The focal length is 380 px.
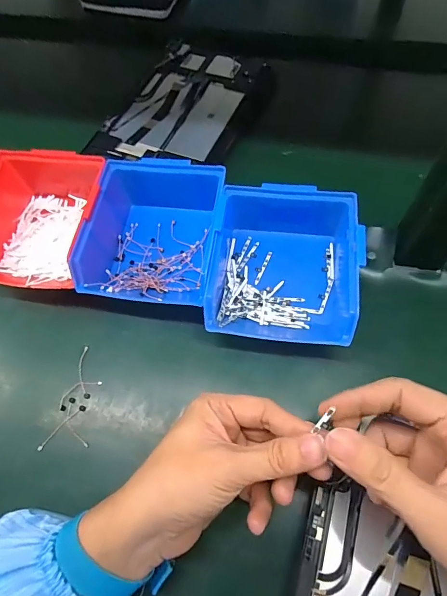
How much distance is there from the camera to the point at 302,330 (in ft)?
1.125

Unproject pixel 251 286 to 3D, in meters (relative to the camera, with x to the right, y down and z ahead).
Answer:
(0.028, -0.012, 0.374)

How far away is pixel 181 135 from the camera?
1.482 ft

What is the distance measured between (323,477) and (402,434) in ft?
0.205

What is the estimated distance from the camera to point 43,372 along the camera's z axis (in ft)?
1.161

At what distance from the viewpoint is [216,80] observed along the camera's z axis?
49.4 cm

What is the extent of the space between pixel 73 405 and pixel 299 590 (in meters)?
0.227

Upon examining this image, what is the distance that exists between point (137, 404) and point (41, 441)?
0.285ft

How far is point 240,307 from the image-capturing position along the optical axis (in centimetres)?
36.1

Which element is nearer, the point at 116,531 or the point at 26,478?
the point at 116,531

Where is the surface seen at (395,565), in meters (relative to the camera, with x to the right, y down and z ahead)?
(0.112, 0.174, 0.247)

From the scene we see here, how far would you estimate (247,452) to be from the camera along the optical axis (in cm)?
22.5

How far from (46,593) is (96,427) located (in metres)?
0.128

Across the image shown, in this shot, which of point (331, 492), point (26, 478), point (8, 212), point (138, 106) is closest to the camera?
point (331, 492)

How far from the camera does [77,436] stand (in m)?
0.329

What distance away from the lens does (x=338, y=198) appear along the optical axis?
338 millimetres

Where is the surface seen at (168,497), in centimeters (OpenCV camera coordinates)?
(-3.2, 11.5, 22.0)

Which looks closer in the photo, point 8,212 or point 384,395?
point 384,395

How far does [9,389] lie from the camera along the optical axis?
0.353 m

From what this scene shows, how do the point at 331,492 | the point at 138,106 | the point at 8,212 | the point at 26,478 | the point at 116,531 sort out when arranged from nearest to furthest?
the point at 116,531 < the point at 331,492 < the point at 26,478 < the point at 8,212 < the point at 138,106

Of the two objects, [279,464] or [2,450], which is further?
[2,450]

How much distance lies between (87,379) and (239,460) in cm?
18.7

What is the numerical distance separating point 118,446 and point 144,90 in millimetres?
432
